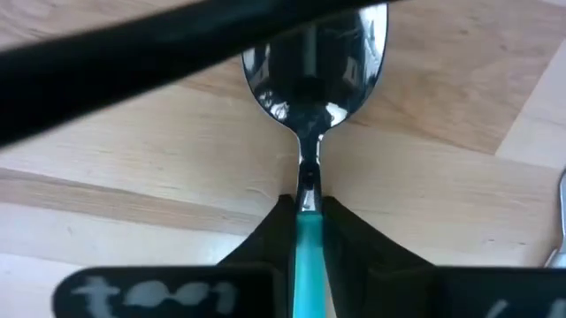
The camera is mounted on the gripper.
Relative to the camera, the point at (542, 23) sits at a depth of 7.8 cm.
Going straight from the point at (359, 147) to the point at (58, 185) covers 10.6 cm.
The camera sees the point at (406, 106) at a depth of 8.7 cm.
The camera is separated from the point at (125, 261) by 11.8 cm.
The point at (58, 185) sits 10.1 cm from the camera.
